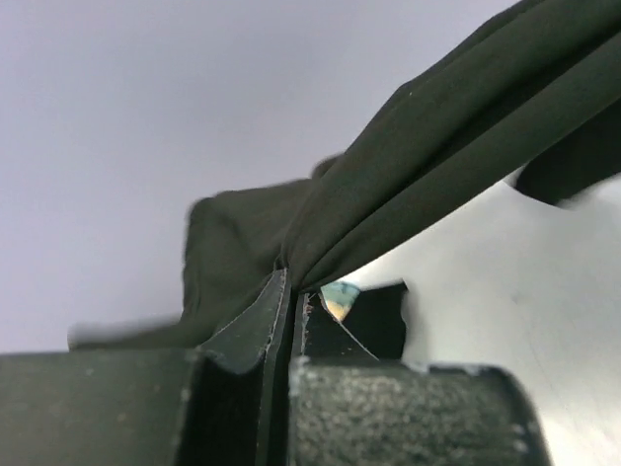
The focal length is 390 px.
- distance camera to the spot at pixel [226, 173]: 0.521 m
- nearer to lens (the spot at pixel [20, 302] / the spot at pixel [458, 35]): the spot at pixel [20, 302]
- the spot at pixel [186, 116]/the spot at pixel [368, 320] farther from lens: the spot at pixel [368, 320]
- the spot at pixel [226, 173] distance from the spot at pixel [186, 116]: 0.096 m
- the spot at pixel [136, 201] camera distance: 0.480 m
